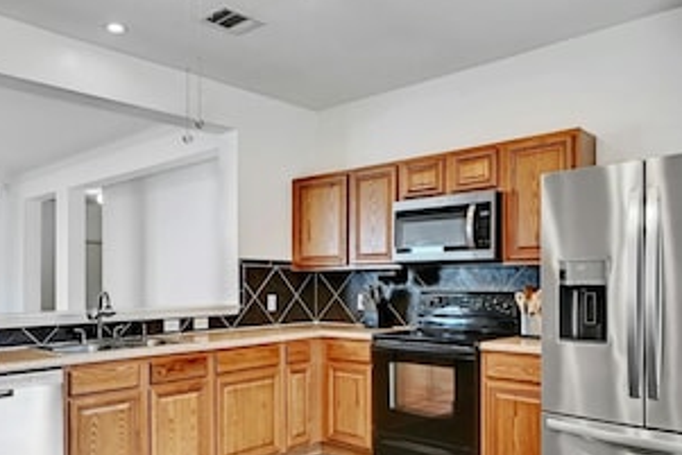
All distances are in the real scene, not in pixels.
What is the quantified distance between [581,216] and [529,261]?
777mm

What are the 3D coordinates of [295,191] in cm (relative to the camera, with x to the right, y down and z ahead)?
(-37, -26, 477)

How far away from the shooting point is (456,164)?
398 cm

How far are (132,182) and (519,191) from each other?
4083mm

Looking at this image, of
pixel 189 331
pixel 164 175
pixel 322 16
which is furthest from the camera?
pixel 164 175

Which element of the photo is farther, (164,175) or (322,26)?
(164,175)

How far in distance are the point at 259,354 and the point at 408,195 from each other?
4.75 ft

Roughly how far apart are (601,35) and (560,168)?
826 millimetres

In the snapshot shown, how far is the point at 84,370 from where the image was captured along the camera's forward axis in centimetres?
283

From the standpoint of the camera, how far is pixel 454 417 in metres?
3.43

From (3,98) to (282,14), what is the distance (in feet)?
7.99

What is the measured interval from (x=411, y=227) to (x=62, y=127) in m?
3.24

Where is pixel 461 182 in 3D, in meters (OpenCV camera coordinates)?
(0.74, -0.26, 3.94)

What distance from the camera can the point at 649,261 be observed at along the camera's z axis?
263 cm

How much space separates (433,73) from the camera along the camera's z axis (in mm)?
4318

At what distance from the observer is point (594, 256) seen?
2796 millimetres

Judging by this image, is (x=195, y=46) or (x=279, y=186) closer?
(x=195, y=46)

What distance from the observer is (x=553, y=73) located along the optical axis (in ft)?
12.8

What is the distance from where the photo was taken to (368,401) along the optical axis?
3.88m

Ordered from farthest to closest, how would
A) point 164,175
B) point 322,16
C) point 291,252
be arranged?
1. point 164,175
2. point 291,252
3. point 322,16

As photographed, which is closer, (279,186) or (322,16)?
(322,16)

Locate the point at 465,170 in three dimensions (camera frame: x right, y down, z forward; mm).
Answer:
(759, -332, 3930)

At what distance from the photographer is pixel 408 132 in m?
4.57
